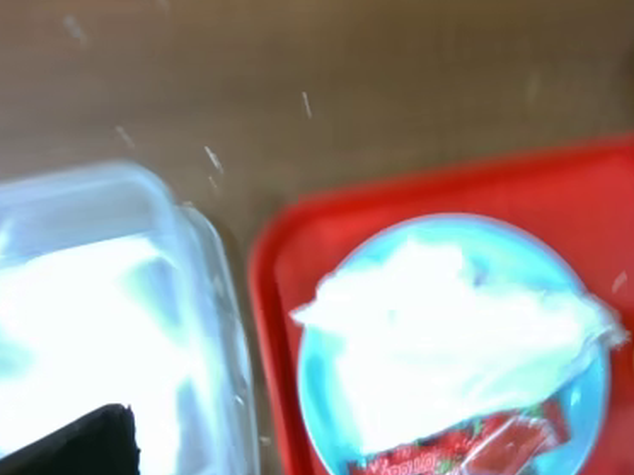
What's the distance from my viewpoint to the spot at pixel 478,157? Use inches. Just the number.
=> 14.4
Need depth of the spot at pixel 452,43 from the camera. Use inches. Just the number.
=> 15.0
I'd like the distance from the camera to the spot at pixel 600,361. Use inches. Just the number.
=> 12.4
